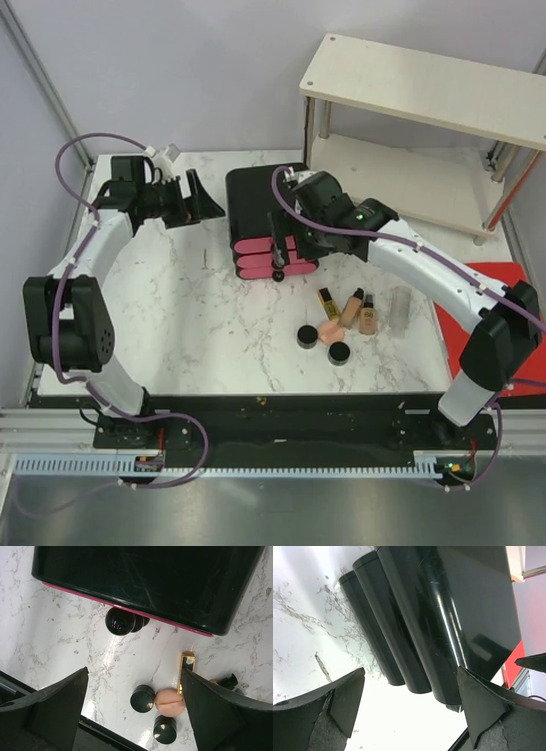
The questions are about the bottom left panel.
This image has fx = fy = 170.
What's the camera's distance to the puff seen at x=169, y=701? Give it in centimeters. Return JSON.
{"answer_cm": 32.3}

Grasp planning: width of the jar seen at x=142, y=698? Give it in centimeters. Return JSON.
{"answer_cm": 4.4}

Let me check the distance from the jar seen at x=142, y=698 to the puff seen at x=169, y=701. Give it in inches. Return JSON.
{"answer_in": 2.2}

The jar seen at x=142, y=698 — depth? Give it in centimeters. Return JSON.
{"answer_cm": 31.4}

